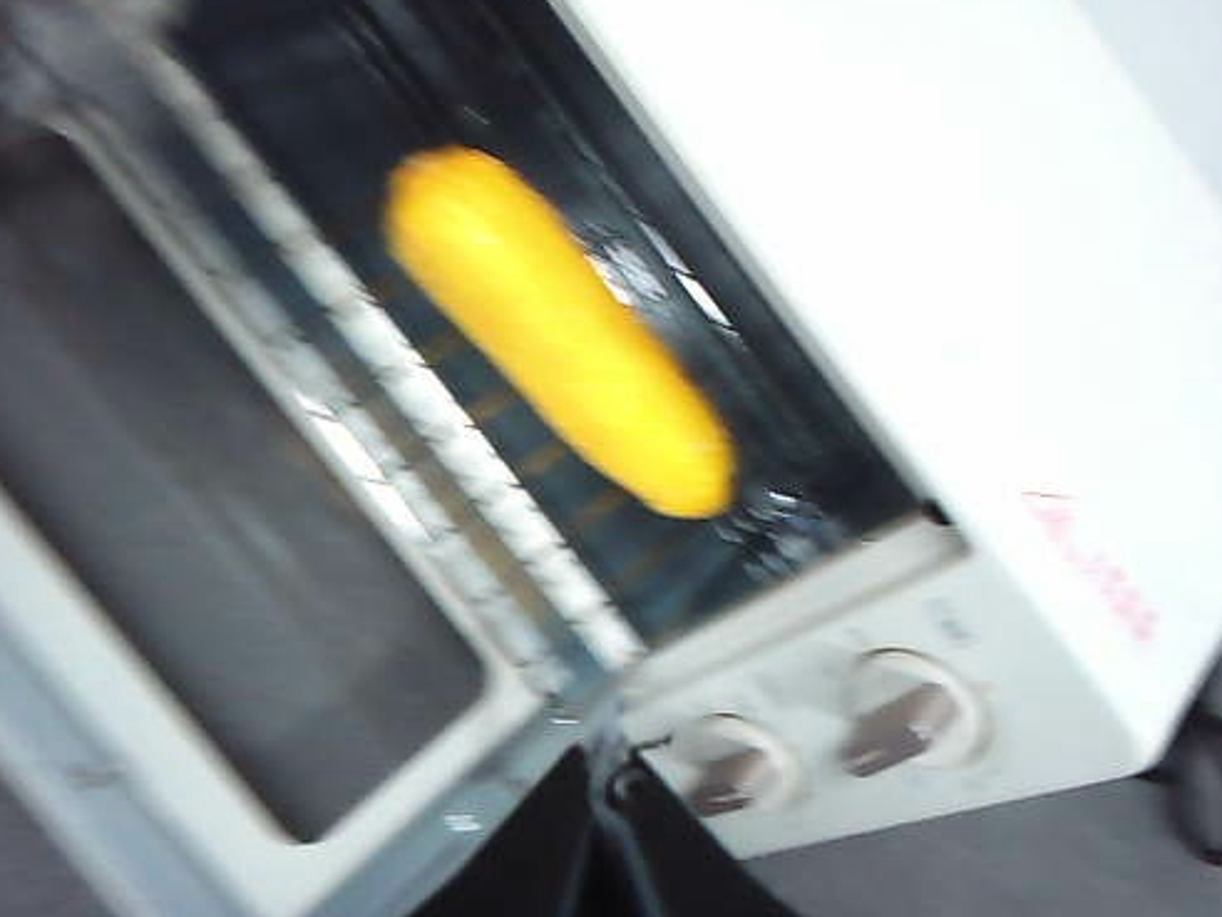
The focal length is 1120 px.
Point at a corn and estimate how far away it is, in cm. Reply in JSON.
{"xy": [562, 326], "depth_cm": 33.0}
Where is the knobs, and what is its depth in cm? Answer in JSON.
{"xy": [905, 721], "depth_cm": 28.2}
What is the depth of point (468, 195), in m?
0.322
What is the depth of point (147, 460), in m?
0.372
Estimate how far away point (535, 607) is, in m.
0.394
